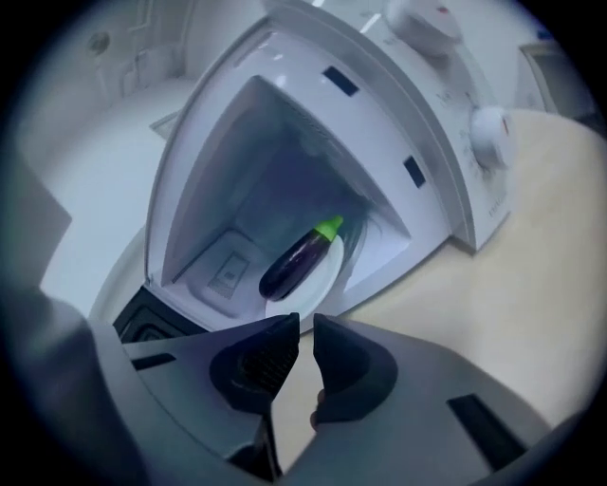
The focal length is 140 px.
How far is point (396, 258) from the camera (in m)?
0.128
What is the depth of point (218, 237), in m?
0.312
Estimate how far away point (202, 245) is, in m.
0.259
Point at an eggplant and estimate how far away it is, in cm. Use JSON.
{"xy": [287, 272], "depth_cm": 18.3}
